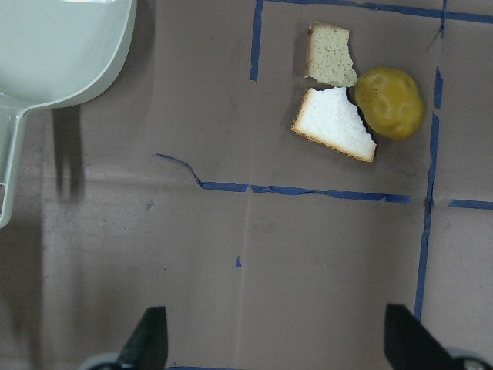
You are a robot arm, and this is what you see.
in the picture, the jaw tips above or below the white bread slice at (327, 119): below
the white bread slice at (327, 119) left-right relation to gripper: right
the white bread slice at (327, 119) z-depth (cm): 44
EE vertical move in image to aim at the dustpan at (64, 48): up
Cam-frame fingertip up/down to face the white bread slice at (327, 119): up
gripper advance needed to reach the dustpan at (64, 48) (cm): 30
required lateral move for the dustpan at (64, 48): left
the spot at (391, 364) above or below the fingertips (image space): below
